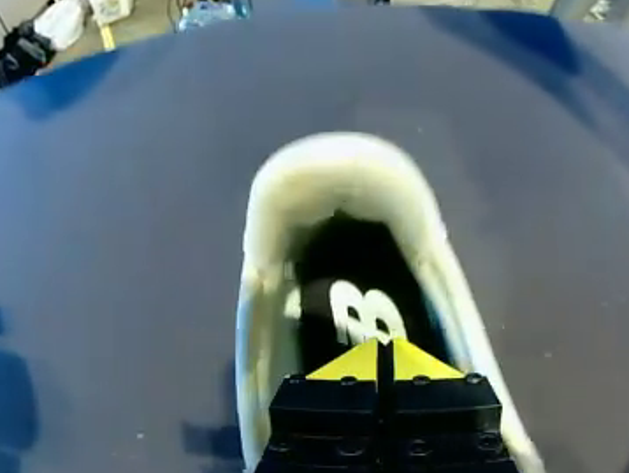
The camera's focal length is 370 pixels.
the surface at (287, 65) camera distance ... 25.4 cm
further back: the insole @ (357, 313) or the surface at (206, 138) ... the surface at (206, 138)
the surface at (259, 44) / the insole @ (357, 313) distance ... 23.7 cm
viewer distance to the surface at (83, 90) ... 26.5 cm
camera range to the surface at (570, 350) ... 16.6 cm
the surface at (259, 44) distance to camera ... 26.5 cm
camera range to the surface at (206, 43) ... 27.1 cm
